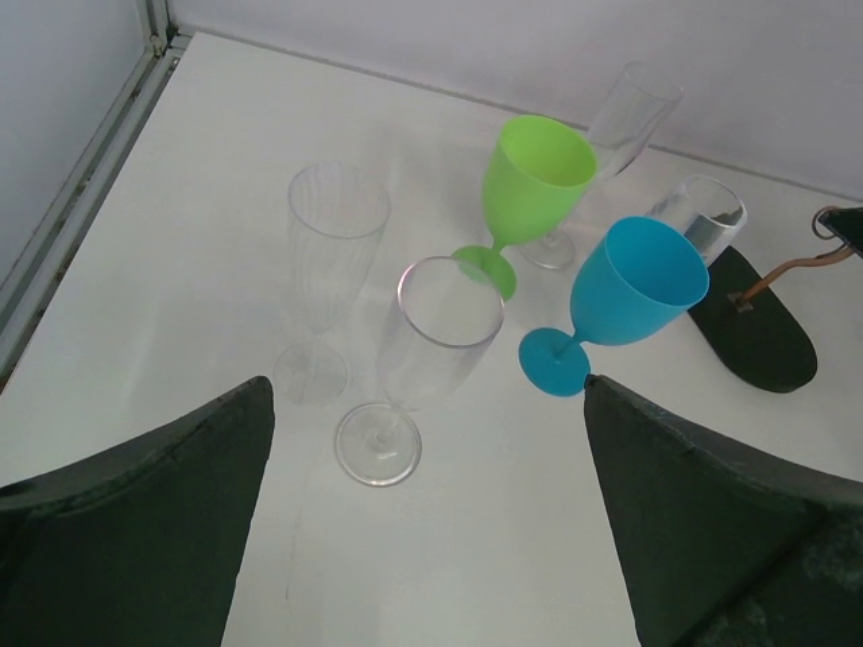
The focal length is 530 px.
**Question:** Turning the camera which way, left or right, would succeed in moving the blue plastic goblet located at [642, 276] toward the centre of the frame?
**Answer:** Right

**Question:** If you stood in front of the camera facing into its lens, which hand would be on the side of the blue plastic goblet located at [642, 276]: right or left?
**Answer:** Left

